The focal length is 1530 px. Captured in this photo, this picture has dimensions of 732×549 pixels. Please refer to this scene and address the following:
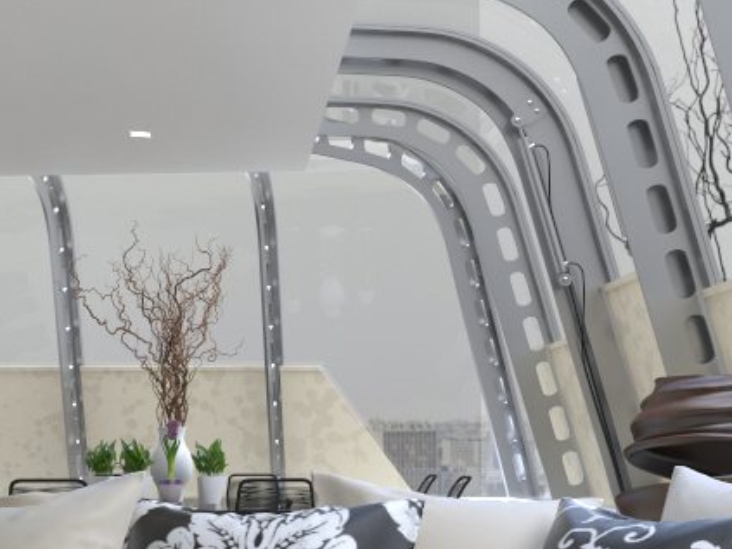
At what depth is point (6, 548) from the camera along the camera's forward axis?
2.67 meters

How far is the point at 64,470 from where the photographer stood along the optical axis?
39.4 feet

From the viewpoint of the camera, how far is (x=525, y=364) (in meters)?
9.66

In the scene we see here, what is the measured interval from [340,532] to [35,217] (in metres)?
9.35

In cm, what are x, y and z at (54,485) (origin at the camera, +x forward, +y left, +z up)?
(1203, 242, -165)

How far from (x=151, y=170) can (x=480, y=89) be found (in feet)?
9.37

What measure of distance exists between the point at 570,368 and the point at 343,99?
7.19 feet

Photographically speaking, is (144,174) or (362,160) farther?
(144,174)

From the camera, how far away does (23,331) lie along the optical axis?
470 inches

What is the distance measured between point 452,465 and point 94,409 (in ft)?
9.11

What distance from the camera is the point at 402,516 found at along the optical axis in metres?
2.84

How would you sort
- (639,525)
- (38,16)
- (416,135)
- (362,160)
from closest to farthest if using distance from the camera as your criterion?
(639,525)
(38,16)
(416,135)
(362,160)

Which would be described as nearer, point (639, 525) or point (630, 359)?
point (639, 525)

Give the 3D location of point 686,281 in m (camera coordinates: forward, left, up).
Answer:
(6.73, -1.42, -0.03)

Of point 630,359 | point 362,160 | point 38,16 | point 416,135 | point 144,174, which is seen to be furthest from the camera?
point 144,174

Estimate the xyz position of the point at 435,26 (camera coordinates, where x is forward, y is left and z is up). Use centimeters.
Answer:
(807, -36, 128)

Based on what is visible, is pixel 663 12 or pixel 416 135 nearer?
pixel 663 12

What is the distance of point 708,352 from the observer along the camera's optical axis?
670cm

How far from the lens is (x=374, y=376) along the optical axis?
11.6 m

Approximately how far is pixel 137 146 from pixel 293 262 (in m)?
2.33

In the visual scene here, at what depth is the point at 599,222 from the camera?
8082mm

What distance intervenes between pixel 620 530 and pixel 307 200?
886 centimetres

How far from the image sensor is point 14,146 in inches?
375
